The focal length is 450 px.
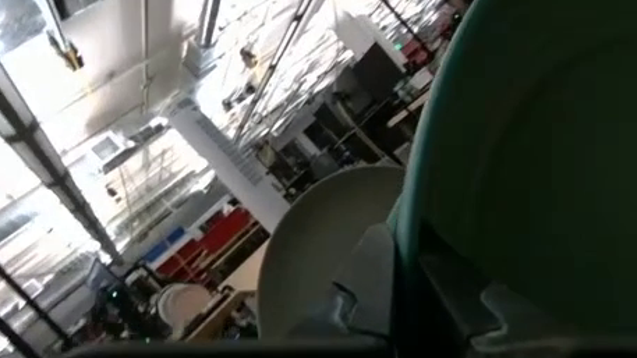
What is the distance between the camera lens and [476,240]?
0.139 metres

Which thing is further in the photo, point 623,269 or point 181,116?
point 181,116

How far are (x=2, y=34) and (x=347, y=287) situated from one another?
10.397 ft

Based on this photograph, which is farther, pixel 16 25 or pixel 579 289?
pixel 16 25

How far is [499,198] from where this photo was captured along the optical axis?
14.0 cm

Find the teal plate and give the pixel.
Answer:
(602, 131)

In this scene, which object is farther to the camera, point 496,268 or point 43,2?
point 43,2

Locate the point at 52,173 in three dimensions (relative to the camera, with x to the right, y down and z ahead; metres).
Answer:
(-1.977, -0.042, 3.506)

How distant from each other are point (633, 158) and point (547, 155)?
0.030 m

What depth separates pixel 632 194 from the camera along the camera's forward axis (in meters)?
0.142

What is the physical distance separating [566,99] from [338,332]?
121 mm

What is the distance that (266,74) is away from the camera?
5.148 m

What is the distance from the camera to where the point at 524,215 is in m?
0.141

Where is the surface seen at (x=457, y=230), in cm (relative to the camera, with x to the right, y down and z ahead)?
(4.2, 1.6, 13.5)

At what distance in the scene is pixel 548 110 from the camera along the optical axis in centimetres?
14.1

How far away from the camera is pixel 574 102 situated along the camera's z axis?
141mm

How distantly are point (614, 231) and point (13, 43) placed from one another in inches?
129.43

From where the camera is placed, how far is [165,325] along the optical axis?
240.5 centimetres
